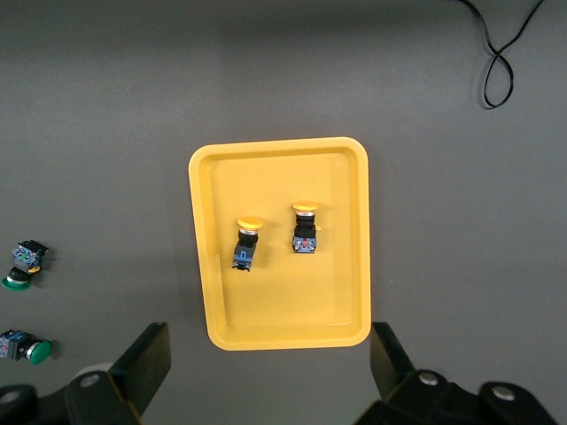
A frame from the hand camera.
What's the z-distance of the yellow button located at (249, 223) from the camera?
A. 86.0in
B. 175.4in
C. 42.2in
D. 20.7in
D
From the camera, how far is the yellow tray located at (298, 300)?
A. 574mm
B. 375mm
A
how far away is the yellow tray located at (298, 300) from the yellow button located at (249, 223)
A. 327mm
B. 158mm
B
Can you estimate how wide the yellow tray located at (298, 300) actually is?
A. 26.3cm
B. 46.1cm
A
